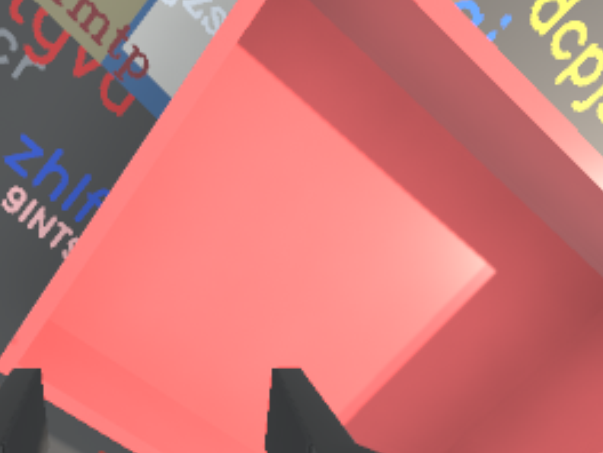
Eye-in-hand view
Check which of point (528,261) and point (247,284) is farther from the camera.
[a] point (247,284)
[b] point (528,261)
[b]

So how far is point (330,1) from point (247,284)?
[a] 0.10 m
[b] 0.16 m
[a]

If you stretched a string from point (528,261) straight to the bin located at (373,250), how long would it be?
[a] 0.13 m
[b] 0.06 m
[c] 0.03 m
[b]

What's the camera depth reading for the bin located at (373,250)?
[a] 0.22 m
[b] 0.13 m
[a]

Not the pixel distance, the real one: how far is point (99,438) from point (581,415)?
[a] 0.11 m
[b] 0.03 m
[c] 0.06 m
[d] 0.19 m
[d]

